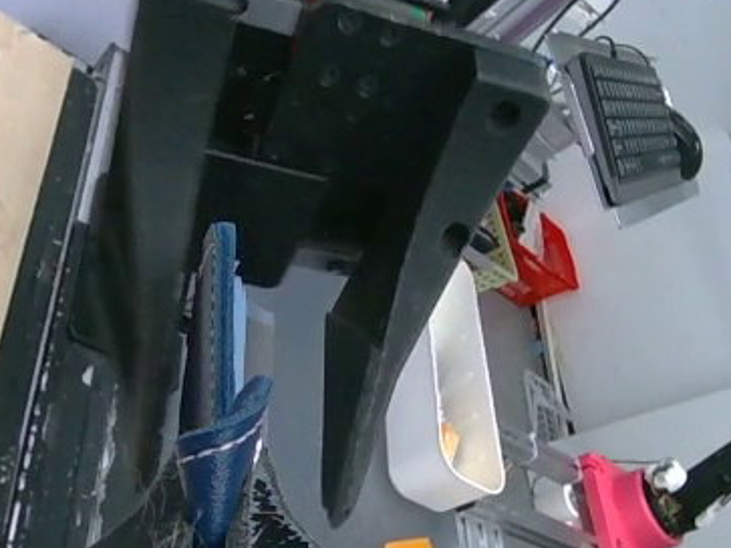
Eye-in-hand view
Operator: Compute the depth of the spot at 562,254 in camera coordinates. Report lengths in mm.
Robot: ~3548mm
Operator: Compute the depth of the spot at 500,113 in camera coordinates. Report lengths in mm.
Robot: ~193mm
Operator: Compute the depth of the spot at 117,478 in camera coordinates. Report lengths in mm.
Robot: ~590mm
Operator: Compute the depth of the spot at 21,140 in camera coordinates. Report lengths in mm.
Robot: ~708mm
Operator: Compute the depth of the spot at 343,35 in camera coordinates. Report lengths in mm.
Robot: ~186mm
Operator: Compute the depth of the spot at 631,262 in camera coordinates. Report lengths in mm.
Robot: ~3318mm
